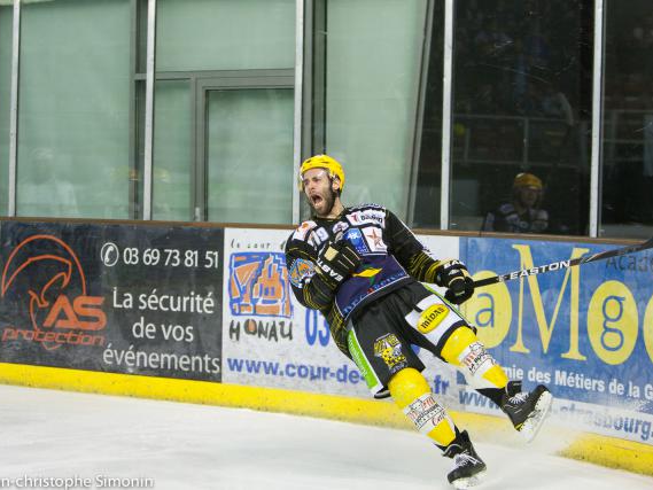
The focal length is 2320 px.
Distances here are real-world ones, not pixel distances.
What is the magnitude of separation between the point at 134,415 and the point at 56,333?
2.13 metres

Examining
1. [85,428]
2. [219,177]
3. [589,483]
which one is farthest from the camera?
[219,177]

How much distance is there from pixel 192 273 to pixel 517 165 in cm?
218

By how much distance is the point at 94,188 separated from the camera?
1568cm

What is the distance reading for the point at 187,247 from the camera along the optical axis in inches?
540

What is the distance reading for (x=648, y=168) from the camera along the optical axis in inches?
466

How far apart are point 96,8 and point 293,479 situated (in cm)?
688

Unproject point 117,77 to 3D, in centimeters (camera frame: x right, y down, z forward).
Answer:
(-139, -112, 1548)

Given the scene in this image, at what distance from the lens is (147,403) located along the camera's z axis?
13314 mm

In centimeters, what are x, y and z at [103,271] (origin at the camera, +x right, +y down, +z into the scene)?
(-137, 16, 1426)

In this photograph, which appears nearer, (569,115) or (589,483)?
(589,483)

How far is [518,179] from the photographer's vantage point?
1261 centimetres

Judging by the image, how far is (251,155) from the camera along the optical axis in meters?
14.8

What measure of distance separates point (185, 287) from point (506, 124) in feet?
7.42

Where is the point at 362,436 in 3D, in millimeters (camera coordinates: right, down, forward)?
(176, 946, 11453)

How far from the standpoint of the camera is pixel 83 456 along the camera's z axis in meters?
10.2

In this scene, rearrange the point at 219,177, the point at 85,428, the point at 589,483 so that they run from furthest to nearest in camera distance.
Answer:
the point at 219,177 → the point at 85,428 → the point at 589,483

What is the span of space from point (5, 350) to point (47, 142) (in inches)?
76.6

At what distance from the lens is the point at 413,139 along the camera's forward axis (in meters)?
13.5

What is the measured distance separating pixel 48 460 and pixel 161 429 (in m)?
1.71

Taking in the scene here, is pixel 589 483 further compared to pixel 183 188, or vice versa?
pixel 183 188

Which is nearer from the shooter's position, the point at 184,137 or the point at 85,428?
the point at 85,428

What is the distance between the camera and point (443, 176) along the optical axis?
13.1 m
